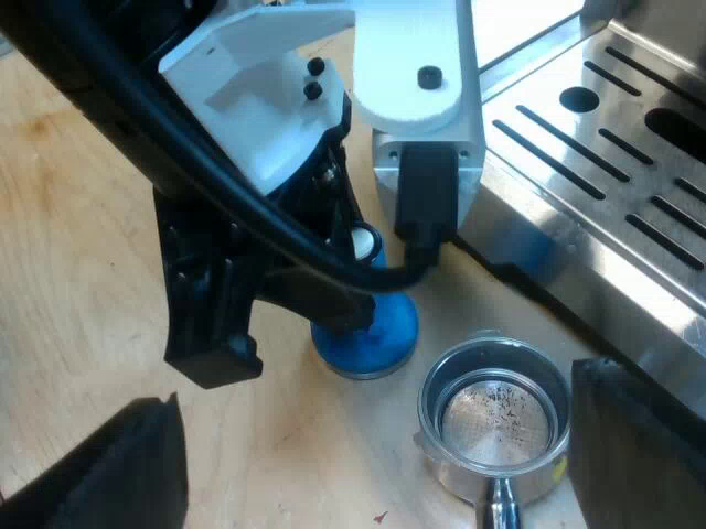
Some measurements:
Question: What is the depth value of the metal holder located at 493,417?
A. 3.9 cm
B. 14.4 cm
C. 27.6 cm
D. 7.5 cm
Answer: C

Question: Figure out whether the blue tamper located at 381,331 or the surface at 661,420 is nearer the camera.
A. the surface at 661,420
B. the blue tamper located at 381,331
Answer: A

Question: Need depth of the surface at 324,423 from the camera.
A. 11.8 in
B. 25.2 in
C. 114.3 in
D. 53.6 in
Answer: A

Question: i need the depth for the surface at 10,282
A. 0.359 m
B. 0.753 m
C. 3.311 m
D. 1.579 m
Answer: A

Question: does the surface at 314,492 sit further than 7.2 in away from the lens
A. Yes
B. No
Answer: A

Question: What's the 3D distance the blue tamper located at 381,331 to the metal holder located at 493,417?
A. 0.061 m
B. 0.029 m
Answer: A

